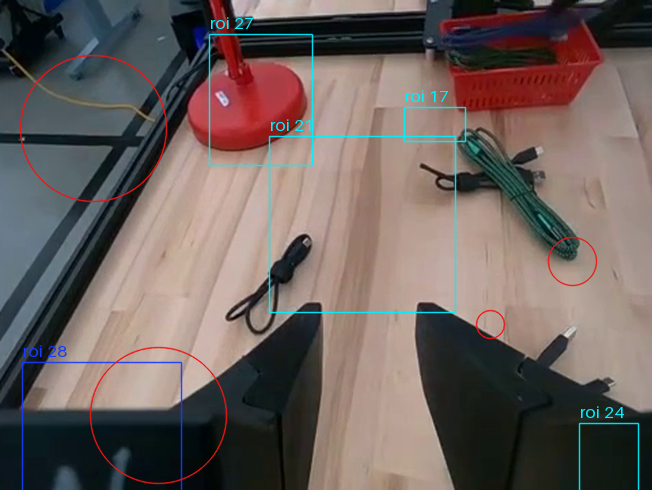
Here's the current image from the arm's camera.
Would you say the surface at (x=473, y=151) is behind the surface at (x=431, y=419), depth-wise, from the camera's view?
Yep
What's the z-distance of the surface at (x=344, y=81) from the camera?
57.3 centimeters
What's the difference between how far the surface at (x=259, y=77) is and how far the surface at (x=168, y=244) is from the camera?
11.0 centimeters
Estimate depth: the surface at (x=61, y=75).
246.9 centimeters
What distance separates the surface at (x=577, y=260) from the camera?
36.8 centimeters
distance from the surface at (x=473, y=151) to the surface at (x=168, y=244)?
32.2 centimeters
